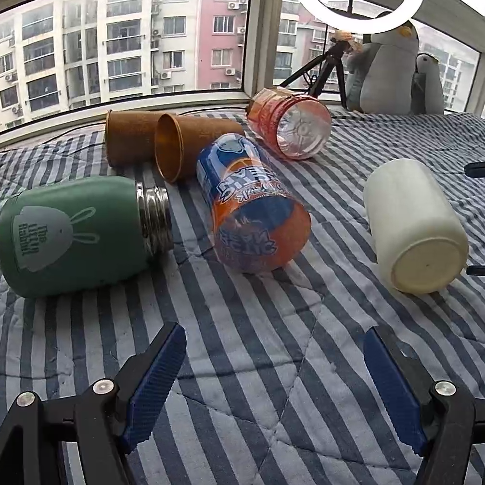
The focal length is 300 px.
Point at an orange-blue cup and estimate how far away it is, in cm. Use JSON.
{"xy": [249, 207], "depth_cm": 17.9}
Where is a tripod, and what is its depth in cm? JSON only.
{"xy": [330, 66], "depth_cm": 52.3}
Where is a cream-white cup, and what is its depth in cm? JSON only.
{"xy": [413, 222], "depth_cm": 18.3}
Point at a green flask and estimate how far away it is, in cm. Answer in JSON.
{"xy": [74, 236], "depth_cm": 14.7}
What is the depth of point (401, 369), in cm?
8.2
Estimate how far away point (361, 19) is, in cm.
43.8
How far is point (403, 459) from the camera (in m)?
0.118
